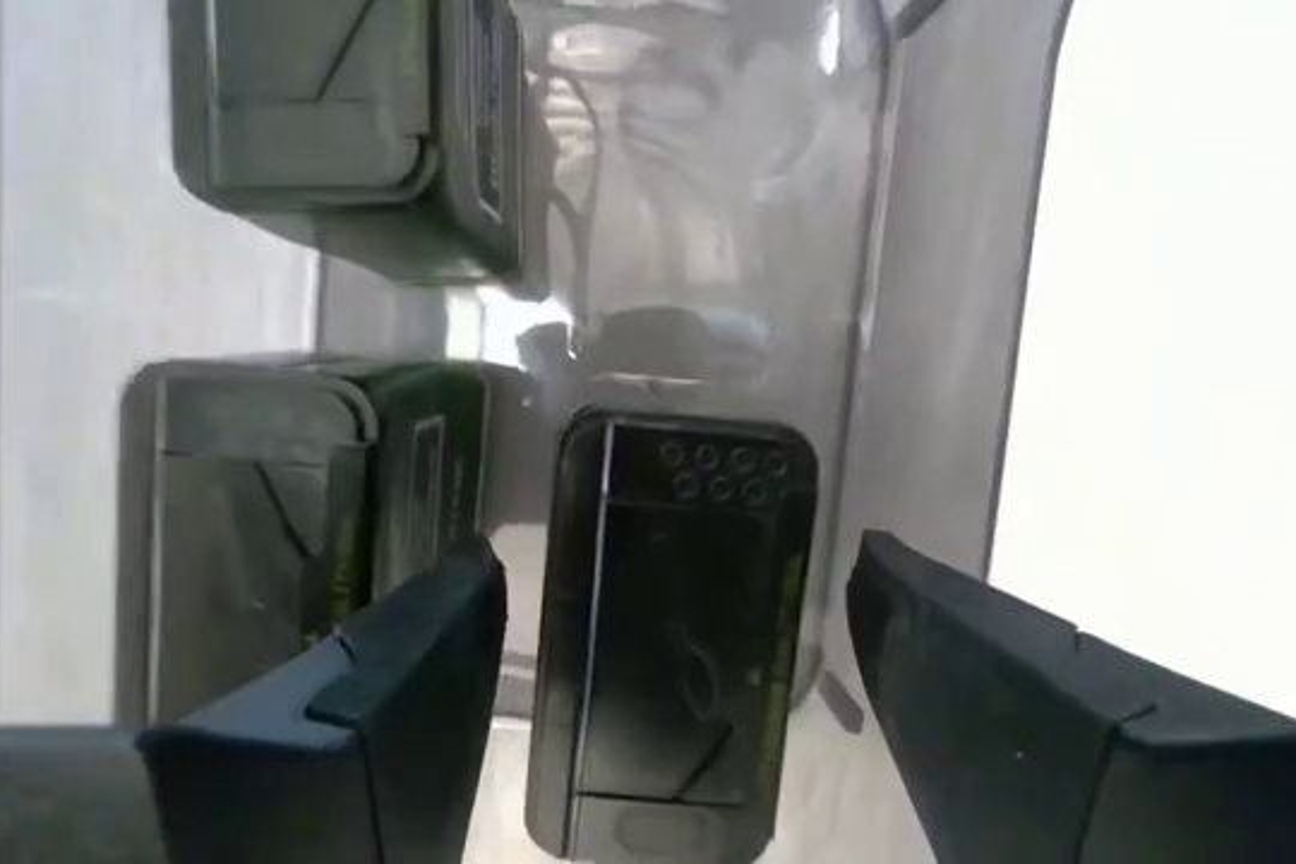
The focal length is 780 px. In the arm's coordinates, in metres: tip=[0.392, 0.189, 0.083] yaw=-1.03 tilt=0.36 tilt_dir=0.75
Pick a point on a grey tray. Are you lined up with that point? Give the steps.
Grey tray: at (937, 361)
Spot straight below the gripper: (673, 575)
Gap right in the image ≈ 0.057 m
Gap up in the image ≈ 0.035 m
Image right, in the arm's axes = (cos(yaw), sin(yaw)) = (cos(-1.03), sin(-1.03)) = (0.515, -0.857)
Image up, in the arm's axes = (-sin(yaw), cos(yaw)) = (0.857, 0.515)
Move = gap right · image right + gap up · image up = 0.057 · (0.515, -0.857) + 0.035 · (0.857, 0.515) = (0.059, -0.031) m
Target = tip + move = (0.392, 0.189) + (0.059, -0.031) = (0.451, 0.158) m
Distance to move = √(0.059² + (-0.031)²) = 0.067 m
Lined up (within 0.02 m)? 0.067 ≥ 0.02, so no
